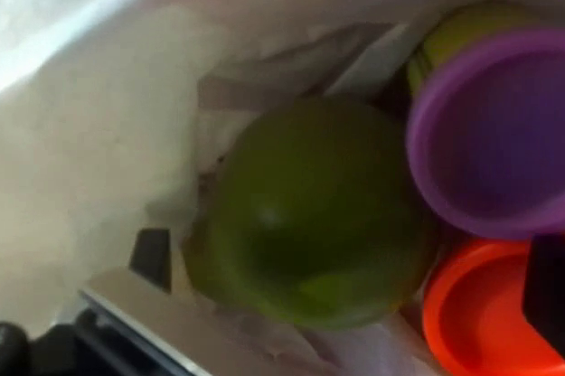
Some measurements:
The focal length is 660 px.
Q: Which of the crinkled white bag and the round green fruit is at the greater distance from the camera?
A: The round green fruit.
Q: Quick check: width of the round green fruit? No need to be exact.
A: Roughly 6 centimetres.
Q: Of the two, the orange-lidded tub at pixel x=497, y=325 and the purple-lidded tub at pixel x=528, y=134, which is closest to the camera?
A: The purple-lidded tub.
